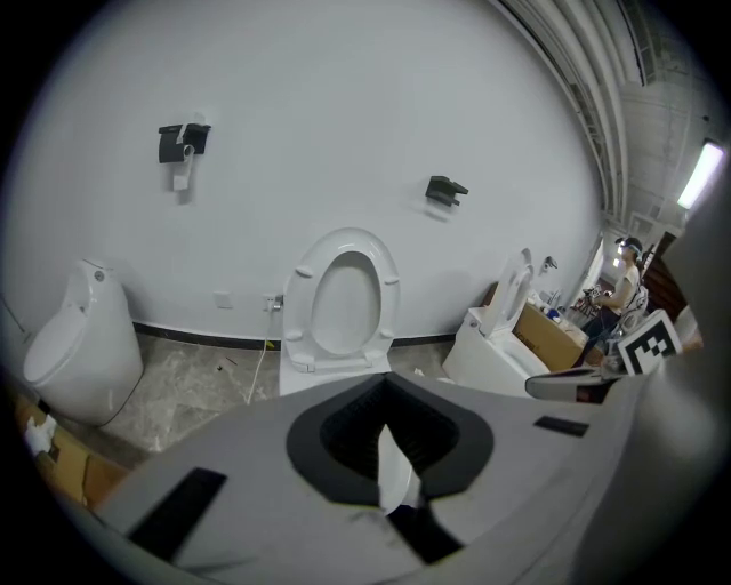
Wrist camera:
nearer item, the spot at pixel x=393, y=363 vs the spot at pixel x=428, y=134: spot at pixel x=428, y=134
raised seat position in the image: x=340, y=303
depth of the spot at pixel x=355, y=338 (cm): 55.1
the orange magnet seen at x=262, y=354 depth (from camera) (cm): no orange magnet in this image
